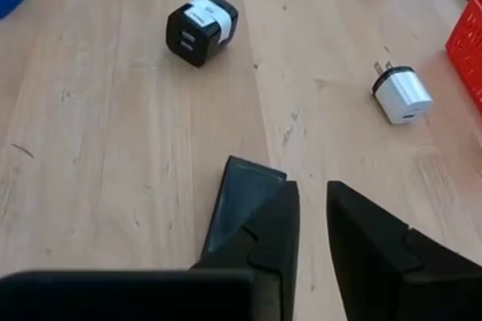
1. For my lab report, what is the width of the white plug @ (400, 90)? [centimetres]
3.3 centimetres
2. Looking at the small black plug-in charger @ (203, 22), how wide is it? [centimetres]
4.9 centimetres
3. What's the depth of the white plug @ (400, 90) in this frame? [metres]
0.270 metres
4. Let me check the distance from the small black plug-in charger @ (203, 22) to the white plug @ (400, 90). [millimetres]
147 millimetres
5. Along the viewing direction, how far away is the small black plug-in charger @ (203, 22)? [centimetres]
23.5 centimetres
